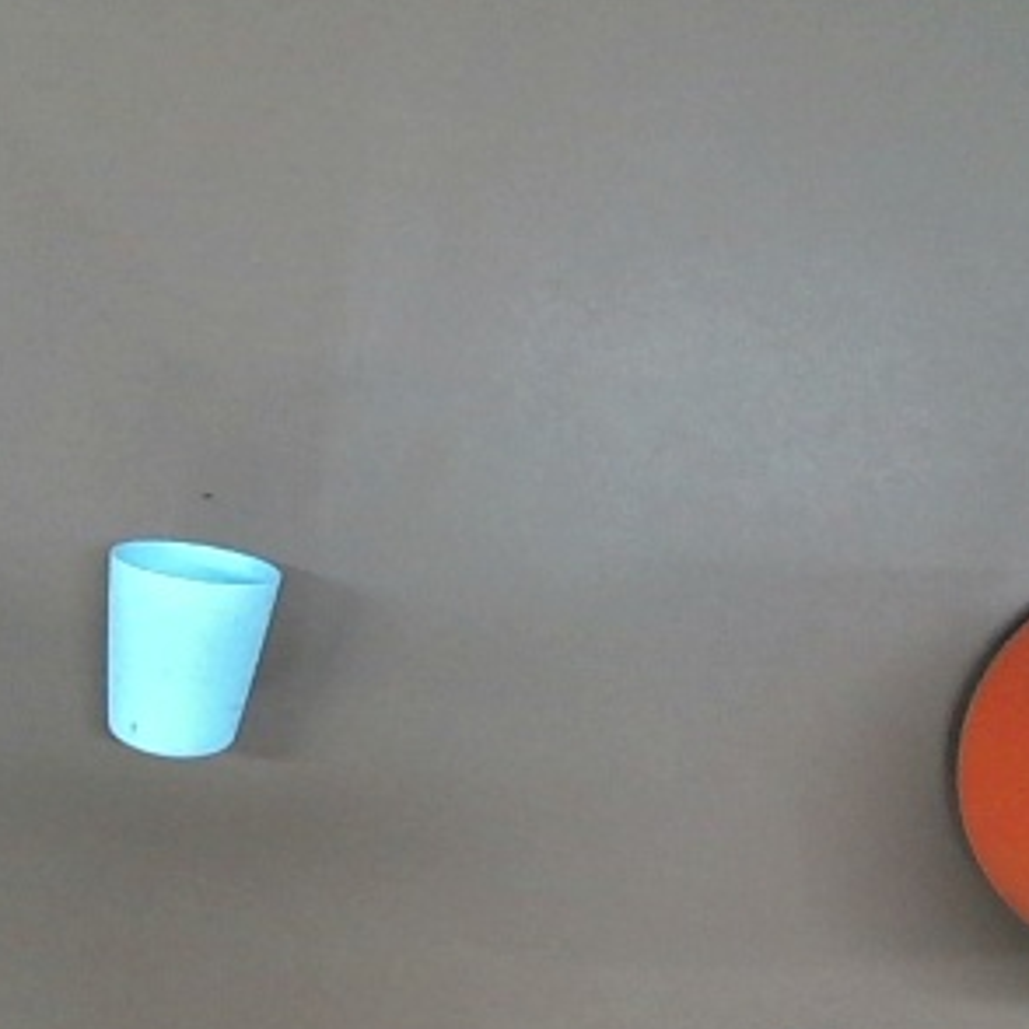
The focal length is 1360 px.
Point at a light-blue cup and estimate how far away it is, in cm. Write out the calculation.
Pixel: (190, 607)
Edges: (110, 649), (260, 649)
Span in pixels = 260 - 110 = 150 px
Real span ≈ 6.6 cm
Depth = focal length × real span / span in pixels = 1360 × 6.6 / 150 = 59.8 cm
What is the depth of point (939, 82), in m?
0.62
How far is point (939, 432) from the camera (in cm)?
63.2
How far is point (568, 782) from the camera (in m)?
0.65
